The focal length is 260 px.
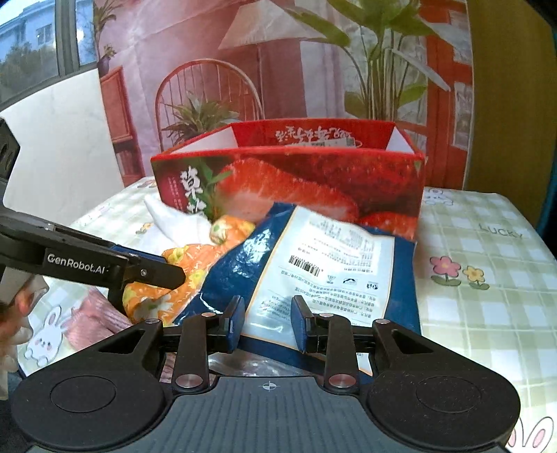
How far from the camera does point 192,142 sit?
369 millimetres

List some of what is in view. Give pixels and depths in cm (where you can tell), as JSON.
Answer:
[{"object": "checked tablecloth", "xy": [488, 251], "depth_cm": 25.9}, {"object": "blue bag", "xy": [313, 265]}, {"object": "orange toy", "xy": [197, 259]}, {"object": "box", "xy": [289, 185], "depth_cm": 24.9}]

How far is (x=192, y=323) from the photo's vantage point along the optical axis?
8.7cm

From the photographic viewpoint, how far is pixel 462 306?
0.202m

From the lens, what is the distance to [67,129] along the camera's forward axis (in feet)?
2.813

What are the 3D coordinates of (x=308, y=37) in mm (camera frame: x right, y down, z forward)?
(97, -464, 447)

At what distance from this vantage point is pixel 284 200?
26.1cm

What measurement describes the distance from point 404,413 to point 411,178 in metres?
0.209

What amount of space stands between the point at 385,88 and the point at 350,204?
40.2 cm

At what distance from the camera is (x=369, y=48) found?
407 millimetres

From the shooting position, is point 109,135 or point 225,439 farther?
point 109,135

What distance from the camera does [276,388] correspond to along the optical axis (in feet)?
0.180

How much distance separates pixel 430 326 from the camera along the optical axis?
0.195 metres

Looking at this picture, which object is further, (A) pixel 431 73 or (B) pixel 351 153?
(A) pixel 431 73

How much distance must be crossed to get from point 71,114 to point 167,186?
1077 mm

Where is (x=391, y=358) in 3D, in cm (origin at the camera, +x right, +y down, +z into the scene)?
(3.6, 3.3, 6.3)

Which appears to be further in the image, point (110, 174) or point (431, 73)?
point (110, 174)

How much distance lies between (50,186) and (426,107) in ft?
4.681
